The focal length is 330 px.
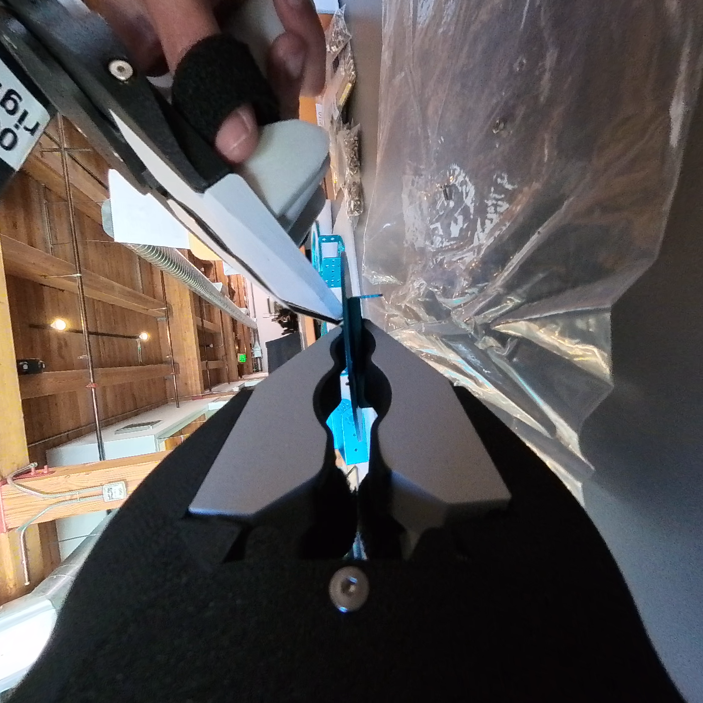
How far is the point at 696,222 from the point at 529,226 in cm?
4.5

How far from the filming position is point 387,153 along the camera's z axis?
0.221 m

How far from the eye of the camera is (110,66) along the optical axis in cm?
10.1

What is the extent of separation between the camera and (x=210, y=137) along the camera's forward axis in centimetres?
11.5

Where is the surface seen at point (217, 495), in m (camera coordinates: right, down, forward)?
(-0.027, 0.029, 0.067)

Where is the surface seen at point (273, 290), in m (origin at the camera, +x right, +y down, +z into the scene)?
(-0.031, -0.024, 0.136)

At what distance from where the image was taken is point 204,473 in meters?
0.071

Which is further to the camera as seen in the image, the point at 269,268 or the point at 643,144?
the point at 269,268

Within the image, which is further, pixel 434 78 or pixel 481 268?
pixel 434 78

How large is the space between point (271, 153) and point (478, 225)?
84mm

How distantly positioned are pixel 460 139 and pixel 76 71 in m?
0.133

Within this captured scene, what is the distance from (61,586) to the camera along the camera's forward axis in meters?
2.244

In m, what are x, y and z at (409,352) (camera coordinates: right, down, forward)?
(0.019, 0.001, 0.110)

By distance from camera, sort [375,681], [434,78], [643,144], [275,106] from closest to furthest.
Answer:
[375,681], [643,144], [275,106], [434,78]

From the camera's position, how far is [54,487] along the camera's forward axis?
2255 millimetres

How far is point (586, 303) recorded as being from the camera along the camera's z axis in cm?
8.8

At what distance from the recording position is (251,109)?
117 millimetres

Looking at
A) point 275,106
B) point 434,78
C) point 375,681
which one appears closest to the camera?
point 375,681

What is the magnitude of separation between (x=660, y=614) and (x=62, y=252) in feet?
18.408

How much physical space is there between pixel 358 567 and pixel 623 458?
0.241 ft

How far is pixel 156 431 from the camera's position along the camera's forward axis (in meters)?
3.940

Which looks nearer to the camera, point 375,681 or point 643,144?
point 375,681

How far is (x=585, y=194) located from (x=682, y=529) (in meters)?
0.080
